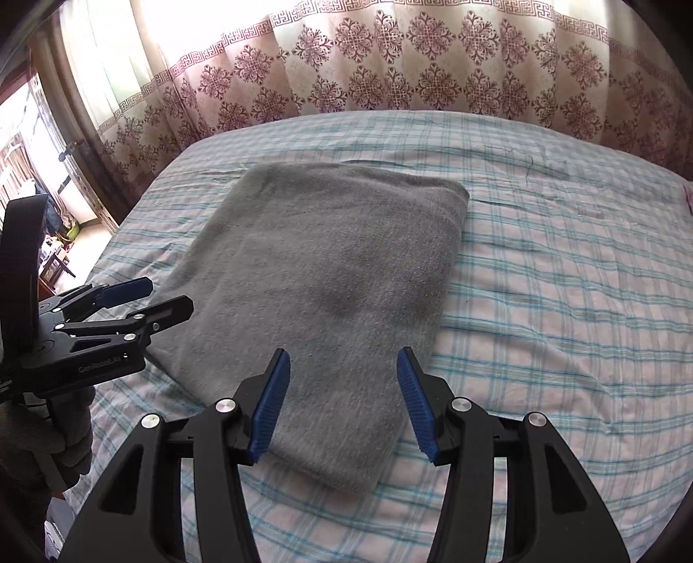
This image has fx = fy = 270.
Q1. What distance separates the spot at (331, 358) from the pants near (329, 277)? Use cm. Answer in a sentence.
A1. My estimate is 5.7 cm.

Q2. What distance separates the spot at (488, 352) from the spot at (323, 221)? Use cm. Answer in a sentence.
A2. My estimate is 16.6 cm.

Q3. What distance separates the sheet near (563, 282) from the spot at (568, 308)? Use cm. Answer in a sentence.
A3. My estimate is 2.7 cm.

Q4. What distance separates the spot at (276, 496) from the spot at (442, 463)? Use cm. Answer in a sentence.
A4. My estimate is 14.2 cm.

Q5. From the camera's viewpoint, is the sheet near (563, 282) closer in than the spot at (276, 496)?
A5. No

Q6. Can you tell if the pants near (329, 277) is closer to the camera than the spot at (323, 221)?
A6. Yes

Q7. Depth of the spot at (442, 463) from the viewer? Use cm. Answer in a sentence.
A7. The spot at (442, 463) sits about 6.1 cm away.

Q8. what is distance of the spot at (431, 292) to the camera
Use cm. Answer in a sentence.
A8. The spot at (431, 292) sits about 17.6 cm away.

